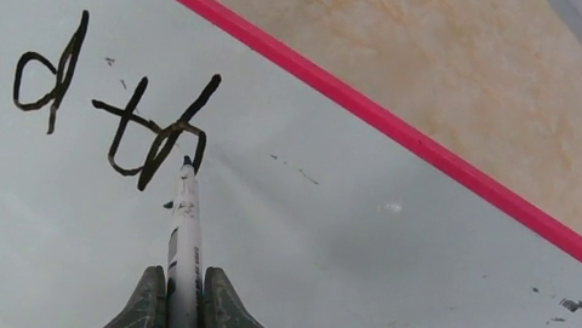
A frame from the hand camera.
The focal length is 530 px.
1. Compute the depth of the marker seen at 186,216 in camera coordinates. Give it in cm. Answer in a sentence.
Seen from the camera, the marker seen at 186,216 lies at a depth of 15.8 centimetres.
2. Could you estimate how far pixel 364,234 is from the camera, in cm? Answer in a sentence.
The camera sees pixel 364,234 at a depth of 19.8 centimetres.
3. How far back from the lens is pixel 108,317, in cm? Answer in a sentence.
Pixel 108,317 has a depth from the camera of 26.2 centimetres.
